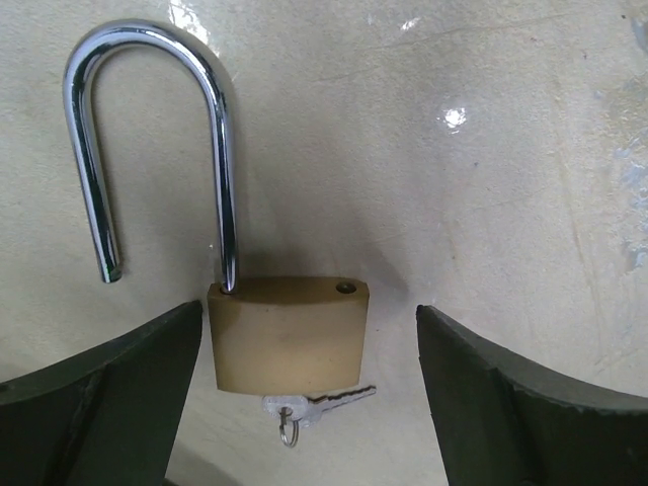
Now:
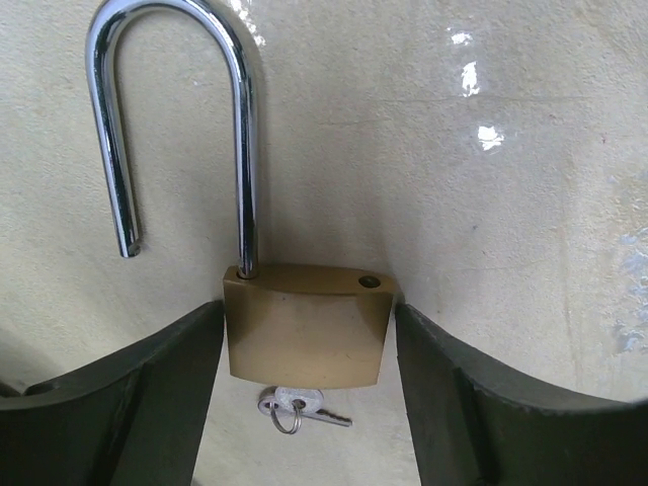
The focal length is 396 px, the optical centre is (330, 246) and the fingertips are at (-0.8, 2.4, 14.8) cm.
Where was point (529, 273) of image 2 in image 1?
[534, 203]
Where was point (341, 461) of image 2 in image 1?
[380, 433]
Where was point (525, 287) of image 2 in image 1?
[533, 217]
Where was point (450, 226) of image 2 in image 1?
[452, 166]
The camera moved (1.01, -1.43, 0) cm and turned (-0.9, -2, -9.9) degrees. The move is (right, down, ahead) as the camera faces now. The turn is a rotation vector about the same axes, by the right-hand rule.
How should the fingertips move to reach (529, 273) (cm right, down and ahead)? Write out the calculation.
Match in image 1: (534, 203)
Lens distortion: small
Without the rotation = (534, 203) rotated by (0.9, 2, 9.9) degrees = (557, 234)
Disparity in y = 234 - 273 = -39 px
Pixels from centre = 234 - 246 = -12 px
Depth = (focal length * move down - pixels from centre * move ahead) / disparity = (396 * (-1.43) - (-12) * 0) / (-39) = (-566.28 - 0) / (-39) = -566.28 / (-39) = 14.5 cm
Right of the camera = (x - centre x) * depth / focal length = (529 - 330) * 14.5 / 396 = 7.3 cm
Down from the camera = (y - centre y) * depth / focal length = (273 - 246) * 14.5 / 396 = 1.0 cm
From the fingertips = (right, down, depth) - fingertips = (7.3, 1.0, 14.5) - (-0.8, 2.4, 14.8) = (8.1, -1.4, -0.3) cm
Between the fingers? no
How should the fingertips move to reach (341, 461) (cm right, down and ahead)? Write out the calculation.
Match in image 1: (380, 433)
Lens distortion: small
Without the rotation = (380, 433) rotated by (0.9, 2, 9.9) degrees = (361, 433)
Disparity in y = 433 - 461 = -28 px
Pixels from centre = 433 - 246 = 187 px
Depth = (focal length * move down - pixels from centre * move ahead) / disparity = (396 * (-1.43) - 187 * 0) / (-28) = (-566.28 - 0) / (-28) = -566.28 / (-28) = 20.2 cm
Right of the camera = (x - centre x) * depth / focal length = (341 - 330) * 20.2 / 396 = 0.6 cm
Down from the camera = (y - centre y) * depth / focal length = (461 - 246) * 20.2 / 396 = 11.0 cm
From the fingertips = (right, down, depth) - fingertips = (0.6, 11.0, 20.2) - (-0.8, 2.4, 14.8) = (1.4, 8.6, 5.4) cm
Between the fingers? no
